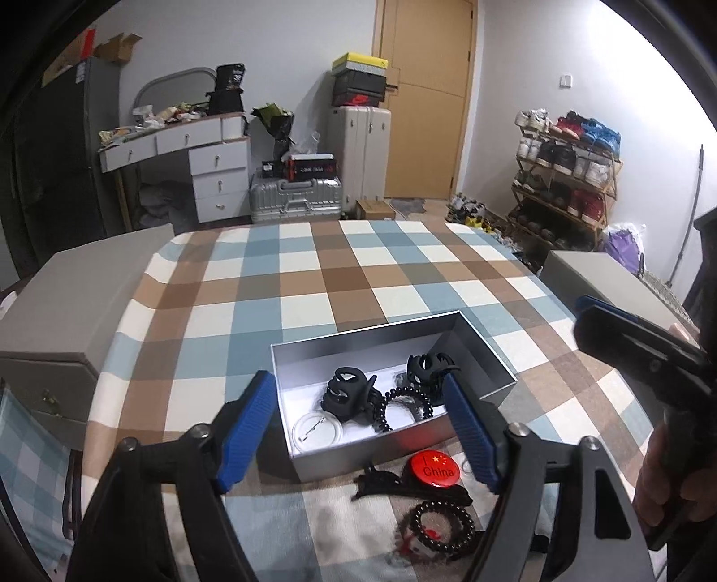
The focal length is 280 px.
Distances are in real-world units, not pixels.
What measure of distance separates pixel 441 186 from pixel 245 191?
167.8 centimetres

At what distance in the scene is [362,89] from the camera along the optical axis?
4.110ft

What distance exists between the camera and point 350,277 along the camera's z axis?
1.331 ft

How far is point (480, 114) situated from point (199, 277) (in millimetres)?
2455

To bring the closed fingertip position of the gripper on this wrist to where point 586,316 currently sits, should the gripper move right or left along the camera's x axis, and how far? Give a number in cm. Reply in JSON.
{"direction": "right", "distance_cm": 8.4}

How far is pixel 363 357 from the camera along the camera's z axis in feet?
0.83

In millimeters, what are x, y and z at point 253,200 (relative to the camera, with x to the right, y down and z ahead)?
(-527, -523, 1232)

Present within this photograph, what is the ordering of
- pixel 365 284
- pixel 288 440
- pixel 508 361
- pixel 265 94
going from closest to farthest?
pixel 288 440
pixel 508 361
pixel 365 284
pixel 265 94

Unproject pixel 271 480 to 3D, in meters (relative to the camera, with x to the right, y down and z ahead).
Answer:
(-0.069, 0.136, 0.177)

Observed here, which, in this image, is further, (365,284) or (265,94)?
(265,94)

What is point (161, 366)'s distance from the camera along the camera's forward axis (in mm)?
244

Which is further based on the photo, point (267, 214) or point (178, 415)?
point (267, 214)

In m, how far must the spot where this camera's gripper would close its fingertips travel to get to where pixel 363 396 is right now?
0.09

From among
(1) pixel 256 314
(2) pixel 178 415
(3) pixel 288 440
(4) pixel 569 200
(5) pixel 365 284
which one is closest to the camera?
(3) pixel 288 440

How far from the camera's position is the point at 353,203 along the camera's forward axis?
1586mm

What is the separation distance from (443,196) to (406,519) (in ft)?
8.34

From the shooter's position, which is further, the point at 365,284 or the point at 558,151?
the point at 558,151

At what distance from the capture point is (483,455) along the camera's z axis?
0.219 feet

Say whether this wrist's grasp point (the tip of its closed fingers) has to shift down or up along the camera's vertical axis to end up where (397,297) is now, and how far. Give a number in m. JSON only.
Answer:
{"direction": "up", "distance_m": 0.046}

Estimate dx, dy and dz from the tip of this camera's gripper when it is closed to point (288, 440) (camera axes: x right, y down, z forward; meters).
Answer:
(-0.043, 0.046, 0.018)

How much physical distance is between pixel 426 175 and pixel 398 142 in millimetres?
403

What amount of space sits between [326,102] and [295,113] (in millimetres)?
240

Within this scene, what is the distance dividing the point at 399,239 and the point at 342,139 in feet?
3.87

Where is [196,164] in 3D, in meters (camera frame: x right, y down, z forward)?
(-0.892, -0.774, 1.178)

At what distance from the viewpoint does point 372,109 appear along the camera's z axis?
1258mm

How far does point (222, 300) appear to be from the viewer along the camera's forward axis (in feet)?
1.12

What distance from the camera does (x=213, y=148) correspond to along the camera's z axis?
3.806ft
